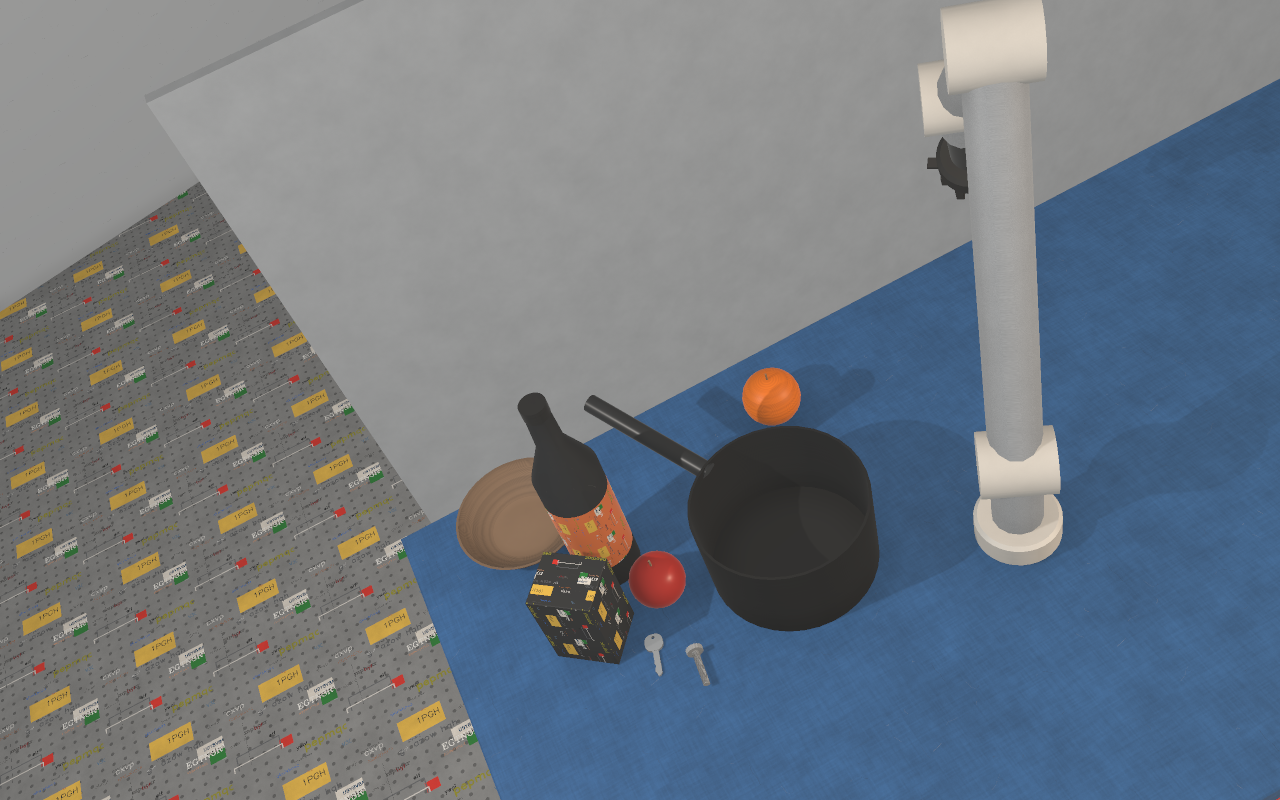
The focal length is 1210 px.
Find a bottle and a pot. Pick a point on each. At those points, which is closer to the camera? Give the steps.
Bottle: pixel (577, 492), depth ≈ 127.8 cm
Pot: pixel (775, 520), depth ≈ 141.5 cm
Comparison: 127.8 < 141.5
Closer: bottle
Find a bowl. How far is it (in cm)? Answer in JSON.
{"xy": [506, 520], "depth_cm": 151.5}
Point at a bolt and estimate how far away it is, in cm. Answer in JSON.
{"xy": [696, 654], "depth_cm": 131.9}
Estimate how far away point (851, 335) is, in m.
1.572
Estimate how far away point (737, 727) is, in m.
1.268
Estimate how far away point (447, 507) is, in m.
2.071
